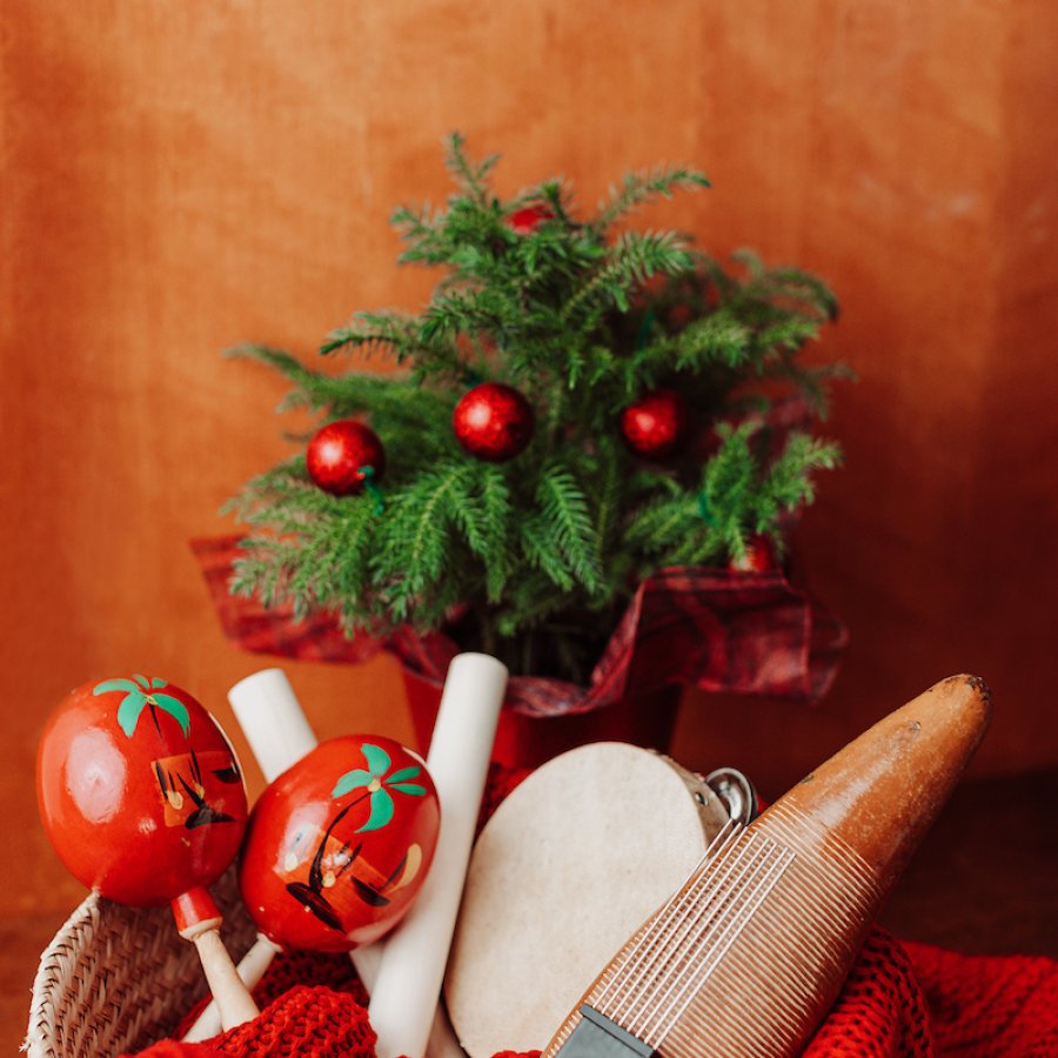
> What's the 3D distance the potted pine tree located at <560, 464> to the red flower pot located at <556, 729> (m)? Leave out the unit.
0.122
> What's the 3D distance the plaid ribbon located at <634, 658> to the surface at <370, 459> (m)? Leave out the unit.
0.148
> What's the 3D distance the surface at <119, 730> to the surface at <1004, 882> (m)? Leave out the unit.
0.501
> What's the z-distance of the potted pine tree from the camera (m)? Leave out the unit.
0.754
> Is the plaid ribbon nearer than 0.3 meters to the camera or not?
Nope.
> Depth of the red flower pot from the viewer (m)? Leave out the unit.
0.775
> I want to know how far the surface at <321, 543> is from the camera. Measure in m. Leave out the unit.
0.725
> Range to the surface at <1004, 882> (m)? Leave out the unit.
0.880
